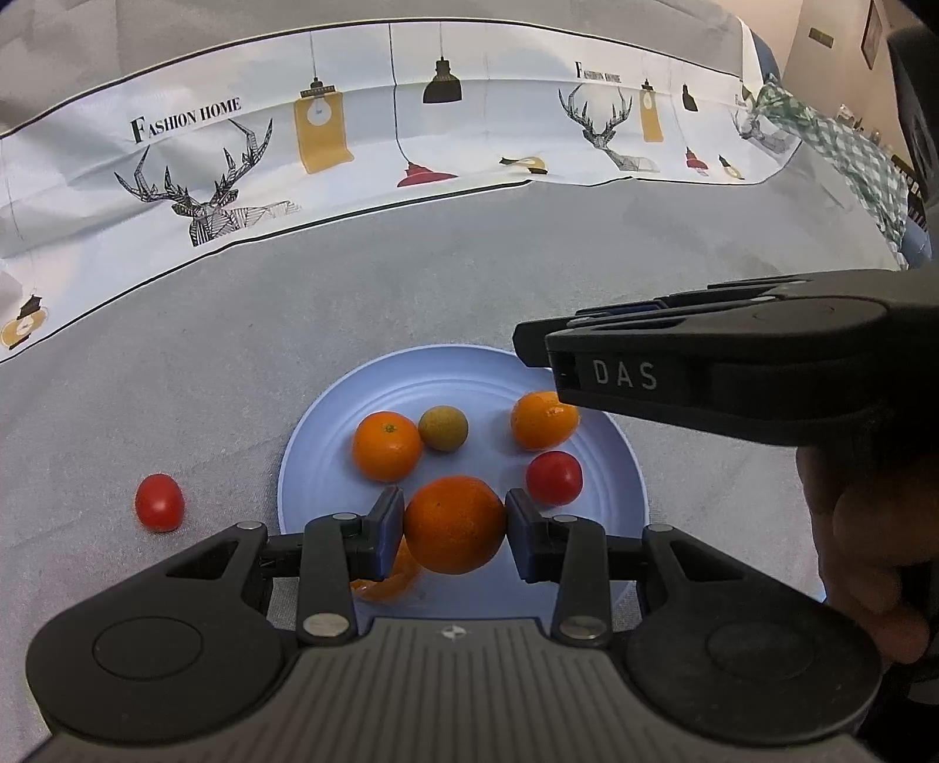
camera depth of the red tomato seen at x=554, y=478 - 232 mm
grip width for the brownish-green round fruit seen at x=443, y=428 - 29 mm
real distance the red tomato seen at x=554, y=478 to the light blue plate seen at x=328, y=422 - 132 mm
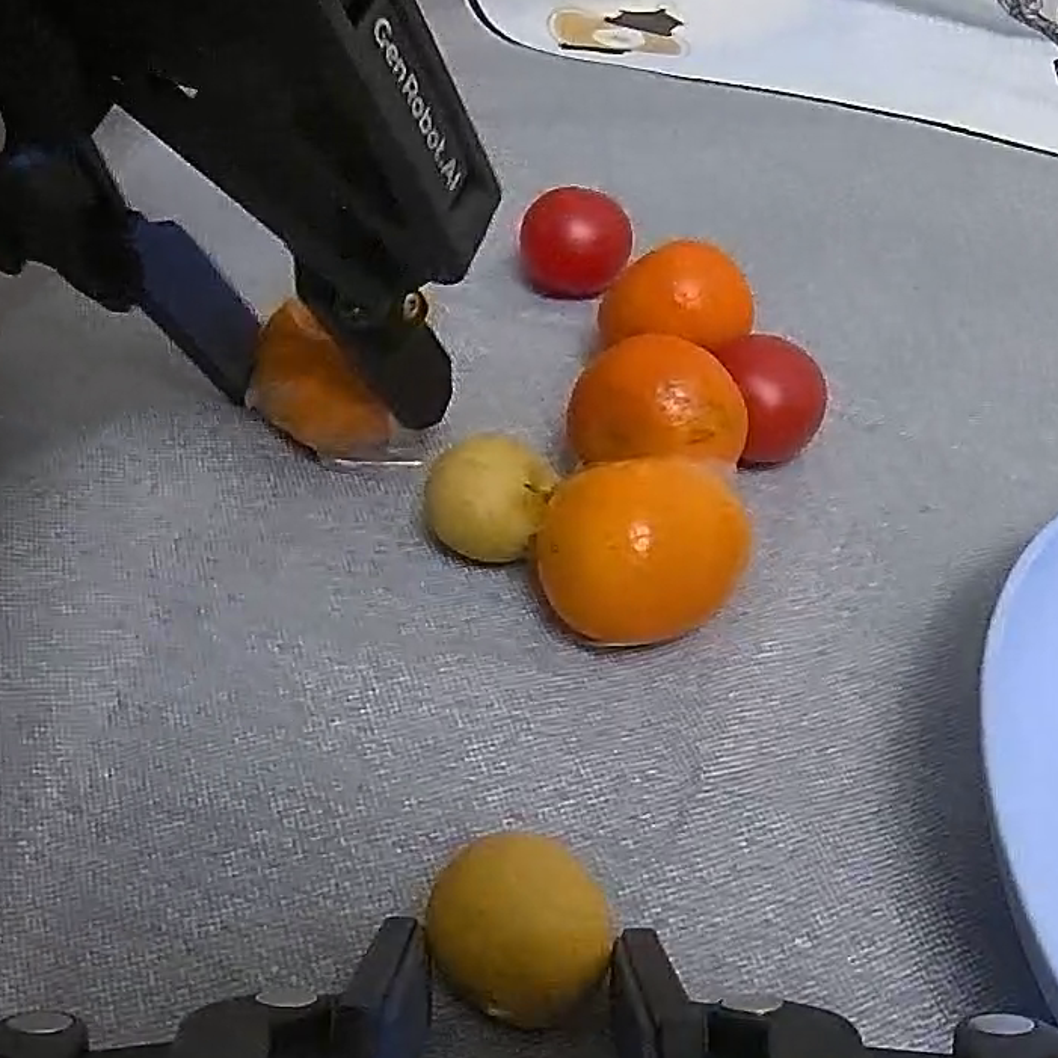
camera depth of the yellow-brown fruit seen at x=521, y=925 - 136 mm
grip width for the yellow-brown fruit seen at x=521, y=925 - 25 mm
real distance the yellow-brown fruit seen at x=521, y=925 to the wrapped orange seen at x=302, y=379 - 150 mm
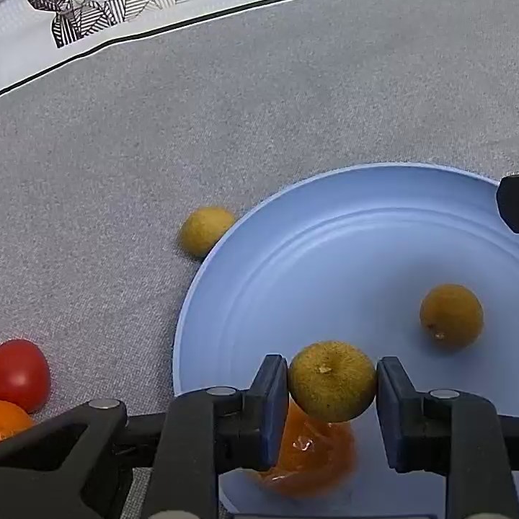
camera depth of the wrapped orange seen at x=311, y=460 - 180 mm
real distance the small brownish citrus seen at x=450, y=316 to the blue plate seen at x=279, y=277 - 81 mm
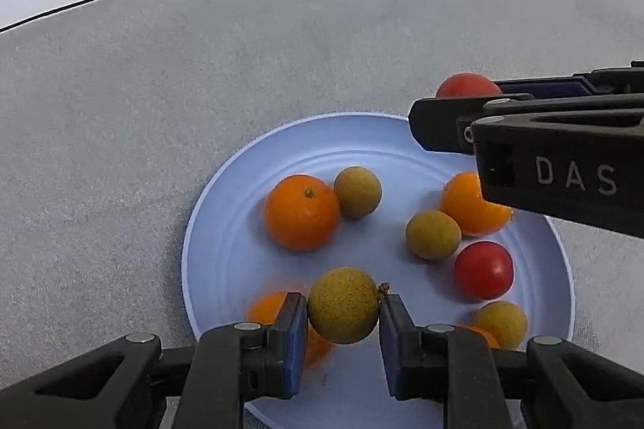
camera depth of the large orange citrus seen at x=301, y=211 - 241 mm
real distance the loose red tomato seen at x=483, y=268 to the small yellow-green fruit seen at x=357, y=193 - 78 mm
